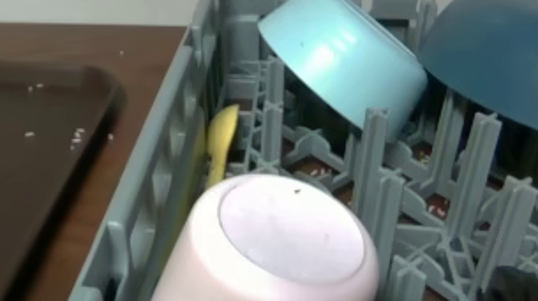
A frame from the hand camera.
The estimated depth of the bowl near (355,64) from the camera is 33 cm.
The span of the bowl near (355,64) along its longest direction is 10 cm.
